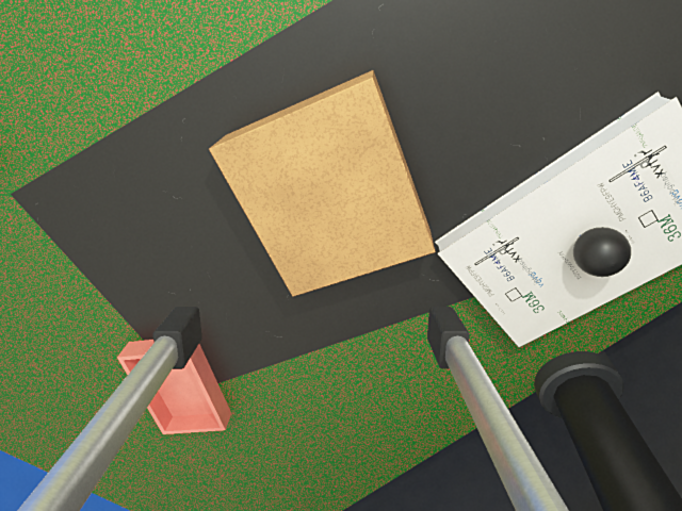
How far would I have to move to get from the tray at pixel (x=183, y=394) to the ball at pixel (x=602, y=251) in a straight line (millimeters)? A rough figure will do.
Close to 507 millimetres.
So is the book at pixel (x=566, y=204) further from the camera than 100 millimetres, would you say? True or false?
true
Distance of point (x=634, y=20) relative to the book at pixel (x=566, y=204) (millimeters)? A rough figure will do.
Around 143 millimetres.
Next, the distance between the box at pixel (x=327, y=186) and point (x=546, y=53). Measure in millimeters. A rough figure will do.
I'd say 200 millimetres.
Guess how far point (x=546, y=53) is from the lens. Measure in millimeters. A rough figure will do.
333 millimetres or so.
